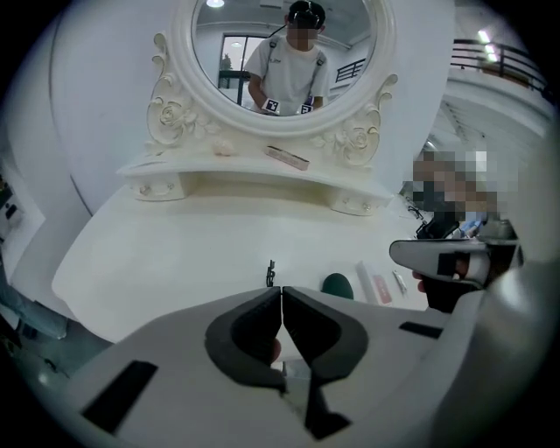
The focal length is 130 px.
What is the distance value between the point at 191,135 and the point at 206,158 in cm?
11.0

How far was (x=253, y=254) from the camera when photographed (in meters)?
0.213

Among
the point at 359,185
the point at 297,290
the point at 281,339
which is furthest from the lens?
the point at 359,185

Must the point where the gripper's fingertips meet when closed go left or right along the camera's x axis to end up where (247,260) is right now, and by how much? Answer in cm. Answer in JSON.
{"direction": "left", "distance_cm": 6.0}

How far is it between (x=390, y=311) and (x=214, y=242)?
0.238 metres

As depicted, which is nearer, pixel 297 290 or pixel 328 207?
pixel 297 290

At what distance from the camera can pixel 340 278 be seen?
7.53 inches

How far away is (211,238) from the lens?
21.9 centimetres

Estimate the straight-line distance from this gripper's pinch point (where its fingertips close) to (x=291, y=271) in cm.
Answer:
9.6

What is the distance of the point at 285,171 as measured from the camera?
0.263m

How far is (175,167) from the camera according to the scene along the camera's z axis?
0.214 m

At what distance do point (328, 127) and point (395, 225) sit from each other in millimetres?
385

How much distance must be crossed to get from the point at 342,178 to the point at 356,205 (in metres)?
0.087

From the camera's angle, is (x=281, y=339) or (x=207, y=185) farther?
(x=207, y=185)

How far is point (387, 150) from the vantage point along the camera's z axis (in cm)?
35.7

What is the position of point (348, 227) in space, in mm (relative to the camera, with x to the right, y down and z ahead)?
(175, 9, 315)

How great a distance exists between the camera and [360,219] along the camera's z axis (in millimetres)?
354

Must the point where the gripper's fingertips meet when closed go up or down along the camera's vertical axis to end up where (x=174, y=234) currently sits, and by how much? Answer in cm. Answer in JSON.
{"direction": "up", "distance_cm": 3.2}

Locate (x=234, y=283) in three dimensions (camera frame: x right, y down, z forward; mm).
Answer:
(-64, 85, 171)

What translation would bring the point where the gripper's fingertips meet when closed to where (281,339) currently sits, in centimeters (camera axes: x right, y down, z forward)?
(-0.7, 8.8, 2.0)

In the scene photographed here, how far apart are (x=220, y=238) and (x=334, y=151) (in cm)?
37.2

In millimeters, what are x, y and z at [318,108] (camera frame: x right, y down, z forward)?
(95, -289, 264)

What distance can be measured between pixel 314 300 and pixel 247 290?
0.395 ft

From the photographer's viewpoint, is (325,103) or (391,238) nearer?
(325,103)

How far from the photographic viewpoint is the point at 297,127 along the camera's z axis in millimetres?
280

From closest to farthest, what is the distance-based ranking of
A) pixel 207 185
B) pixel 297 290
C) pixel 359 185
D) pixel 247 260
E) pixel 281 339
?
pixel 297 290
pixel 281 339
pixel 247 260
pixel 359 185
pixel 207 185

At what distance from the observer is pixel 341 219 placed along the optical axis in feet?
1.096
